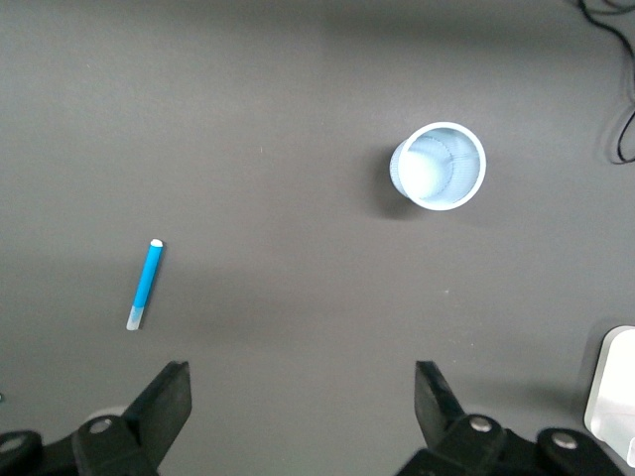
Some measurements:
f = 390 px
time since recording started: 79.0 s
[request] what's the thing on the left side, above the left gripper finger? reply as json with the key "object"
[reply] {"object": "blue marker"}
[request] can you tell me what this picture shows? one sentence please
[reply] it's a view down onto a plain grey surface with a few things lying around on it, and black gripper fingers poking in at the bottom.
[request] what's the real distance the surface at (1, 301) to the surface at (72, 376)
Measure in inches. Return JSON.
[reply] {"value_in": 5.6}
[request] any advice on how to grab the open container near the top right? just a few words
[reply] grip gently by the rim
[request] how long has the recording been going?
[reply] it's been going for 79.0 s.
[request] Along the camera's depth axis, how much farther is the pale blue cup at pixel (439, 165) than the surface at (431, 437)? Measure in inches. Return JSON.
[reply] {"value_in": 14.1}
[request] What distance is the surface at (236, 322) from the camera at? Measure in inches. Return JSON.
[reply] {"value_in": 20.8}
